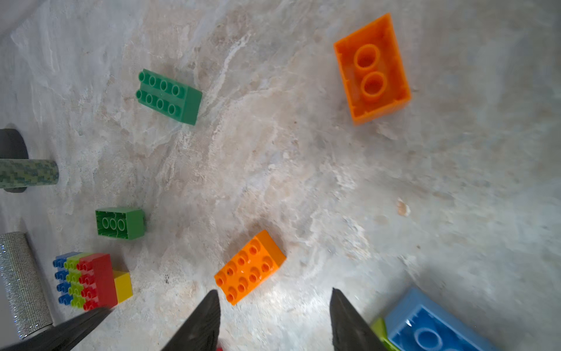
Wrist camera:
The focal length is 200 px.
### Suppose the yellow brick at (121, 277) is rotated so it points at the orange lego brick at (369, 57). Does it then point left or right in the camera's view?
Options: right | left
right

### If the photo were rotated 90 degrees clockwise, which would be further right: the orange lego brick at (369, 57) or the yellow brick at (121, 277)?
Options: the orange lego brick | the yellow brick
the orange lego brick

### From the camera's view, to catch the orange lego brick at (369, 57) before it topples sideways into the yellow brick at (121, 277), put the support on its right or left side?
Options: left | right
left

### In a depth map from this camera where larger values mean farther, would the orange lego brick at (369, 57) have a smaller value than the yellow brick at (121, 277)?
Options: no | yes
yes

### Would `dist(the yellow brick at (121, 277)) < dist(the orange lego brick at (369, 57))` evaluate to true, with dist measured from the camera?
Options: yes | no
no

